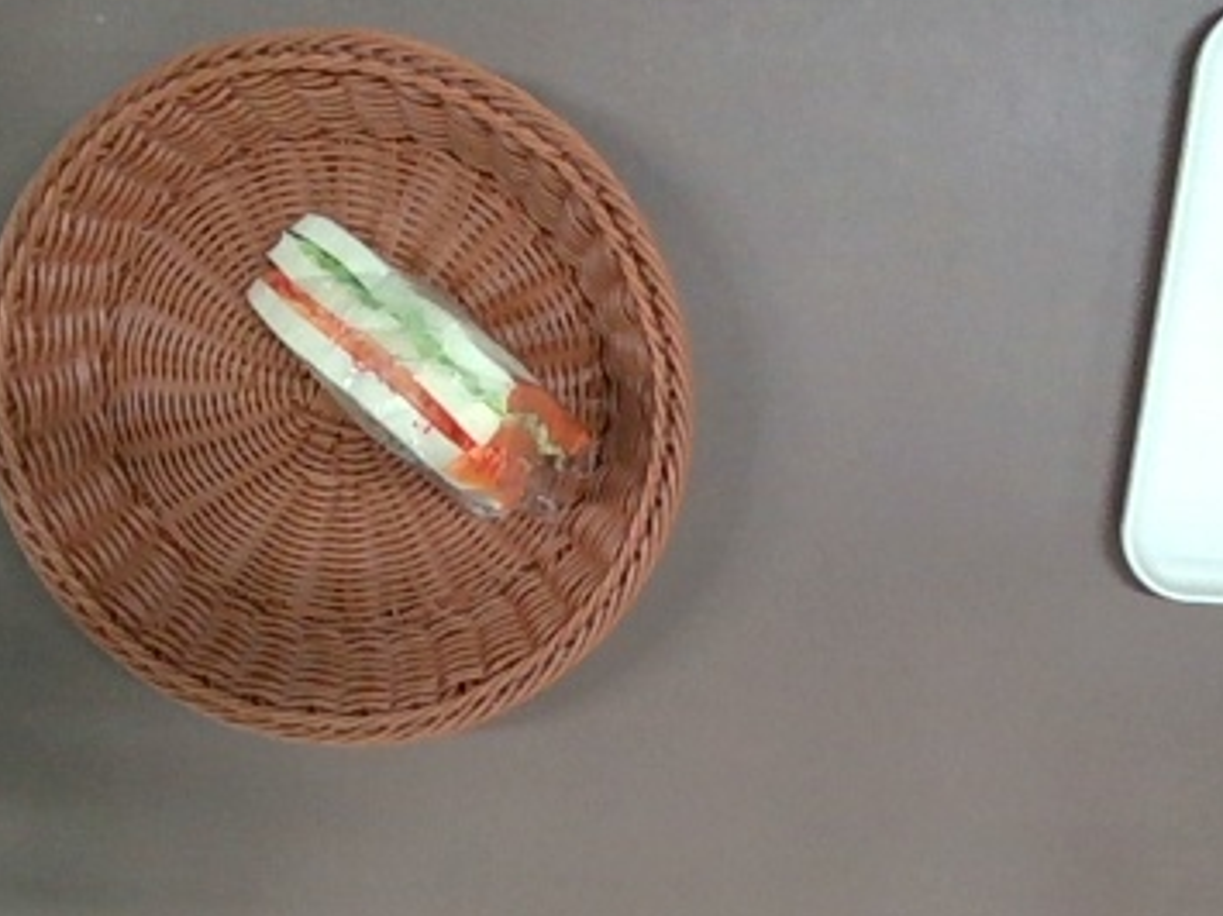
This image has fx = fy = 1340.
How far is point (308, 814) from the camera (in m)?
0.65
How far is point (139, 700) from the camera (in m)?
0.63
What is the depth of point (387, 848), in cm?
65.1
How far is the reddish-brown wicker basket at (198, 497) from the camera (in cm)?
55.1
